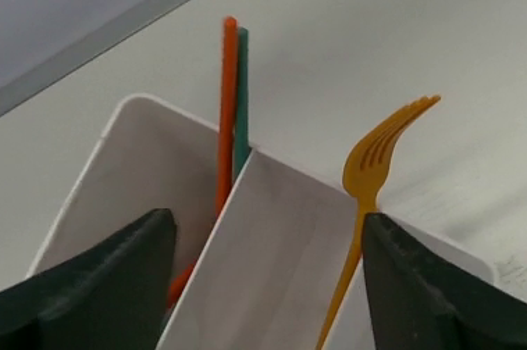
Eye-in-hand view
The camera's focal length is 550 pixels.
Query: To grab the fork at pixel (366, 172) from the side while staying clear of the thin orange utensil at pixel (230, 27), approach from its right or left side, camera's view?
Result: Right.
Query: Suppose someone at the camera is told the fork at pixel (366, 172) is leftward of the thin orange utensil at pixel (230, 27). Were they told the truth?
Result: No.
